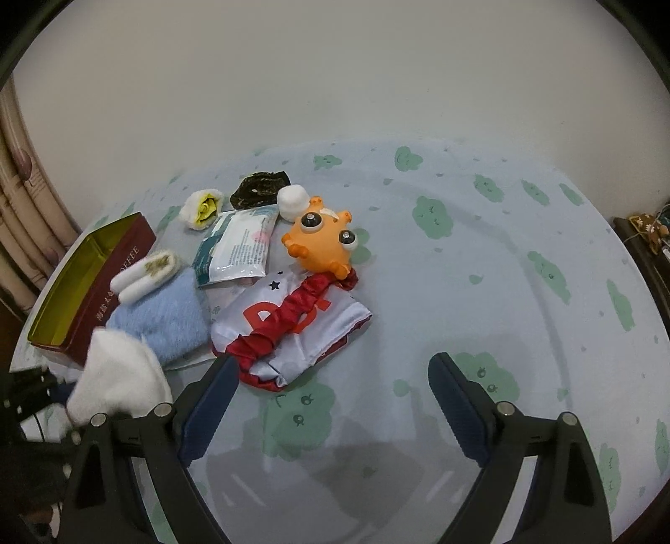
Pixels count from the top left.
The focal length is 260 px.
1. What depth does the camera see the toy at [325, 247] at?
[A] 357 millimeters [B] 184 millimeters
B
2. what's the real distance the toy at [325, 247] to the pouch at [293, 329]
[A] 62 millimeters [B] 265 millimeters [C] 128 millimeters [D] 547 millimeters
A
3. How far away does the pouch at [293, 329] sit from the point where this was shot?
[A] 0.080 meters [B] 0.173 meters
B
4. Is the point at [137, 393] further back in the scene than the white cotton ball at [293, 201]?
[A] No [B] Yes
A
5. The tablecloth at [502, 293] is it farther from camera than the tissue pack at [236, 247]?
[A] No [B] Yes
A
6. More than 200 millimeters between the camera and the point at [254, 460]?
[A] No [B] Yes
A
